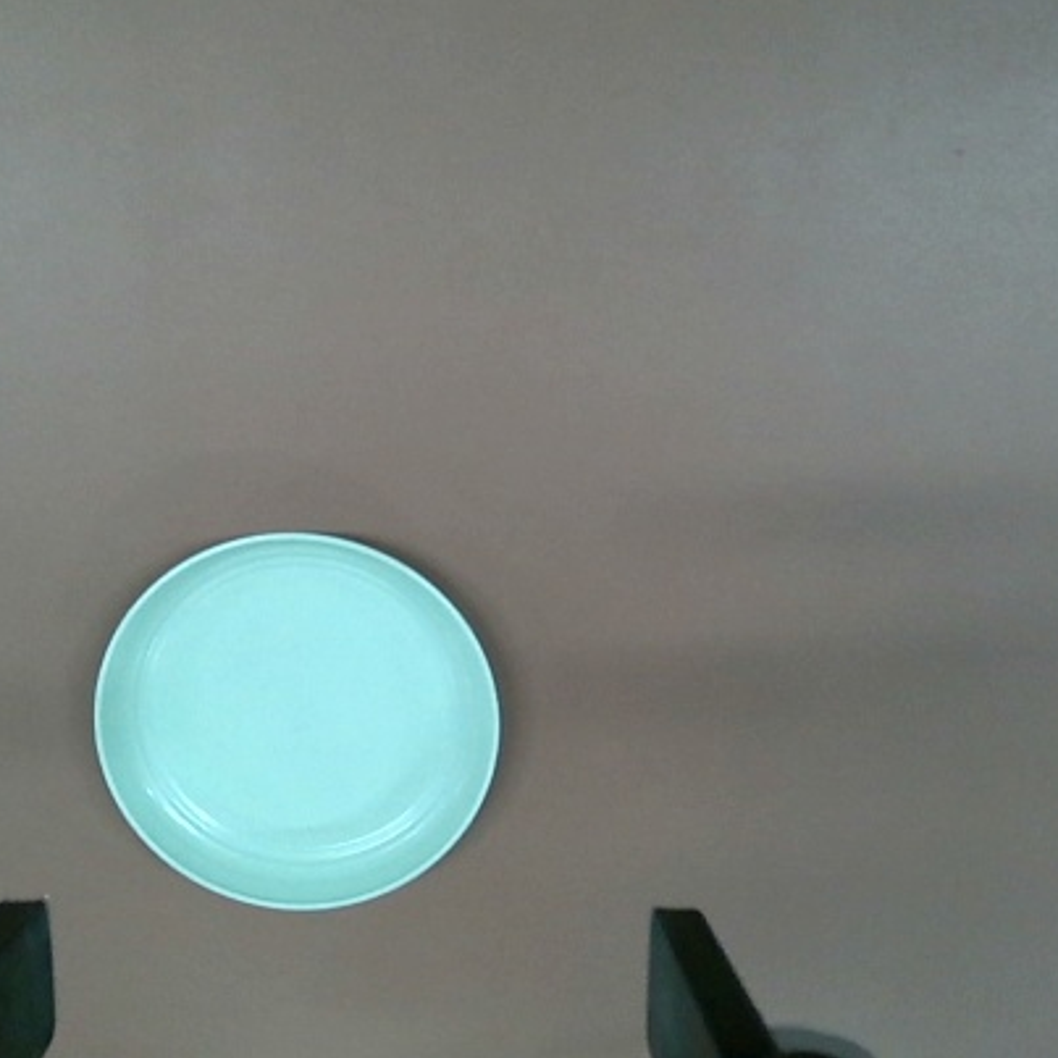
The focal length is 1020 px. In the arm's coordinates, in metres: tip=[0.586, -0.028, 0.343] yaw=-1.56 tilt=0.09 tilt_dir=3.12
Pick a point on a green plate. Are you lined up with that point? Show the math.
Green plate: pixel (297, 720)
Where the gripper would land: (399, 537)
Error right in the image ≈ -0.053 m
Error up in the image ≈ -0.094 m
Image right, in the arm's axes = (cos(yaw), sin(yaw)) = (cos(-1.56), sin(-1.56)) = (0.011, -1.000)
Image up, in the arm's axes = (-sin(yaw), cos(yaw)) = (1.000, 0.011)
Move = error right × image right + error up × image up = -0.053 × (0.011, -1.000) + (-0.094) × (1.000, 0.011) = (-0.095, 0.052) m
Goal = tip + move = (0.586, -0.028) + (-0.095, 0.052) = (0.491, 0.024) m
Distance to move = √((-0.095)² + 0.052²) = 0.108 m
Lined up (within 0.02 m)? 0.108 ≥ 0.02, so no
